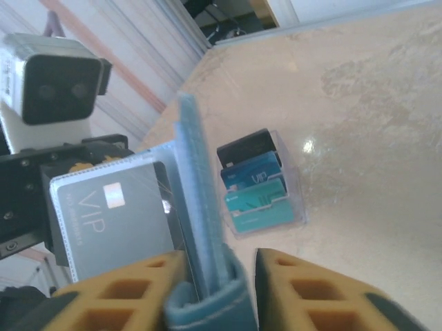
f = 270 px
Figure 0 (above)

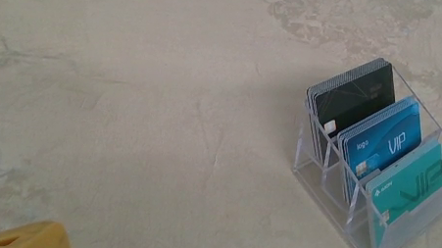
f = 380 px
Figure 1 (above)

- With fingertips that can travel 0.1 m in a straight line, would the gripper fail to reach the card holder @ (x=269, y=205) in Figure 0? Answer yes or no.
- yes
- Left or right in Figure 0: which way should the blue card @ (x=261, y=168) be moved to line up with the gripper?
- left
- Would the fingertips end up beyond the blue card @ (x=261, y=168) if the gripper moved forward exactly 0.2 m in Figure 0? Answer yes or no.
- no
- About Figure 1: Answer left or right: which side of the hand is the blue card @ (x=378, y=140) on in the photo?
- right
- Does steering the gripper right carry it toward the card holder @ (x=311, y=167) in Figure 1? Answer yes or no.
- yes
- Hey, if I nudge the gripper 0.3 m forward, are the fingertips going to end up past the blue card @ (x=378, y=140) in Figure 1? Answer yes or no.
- yes
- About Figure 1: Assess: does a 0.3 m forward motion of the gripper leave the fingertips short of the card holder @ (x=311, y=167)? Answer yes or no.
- no
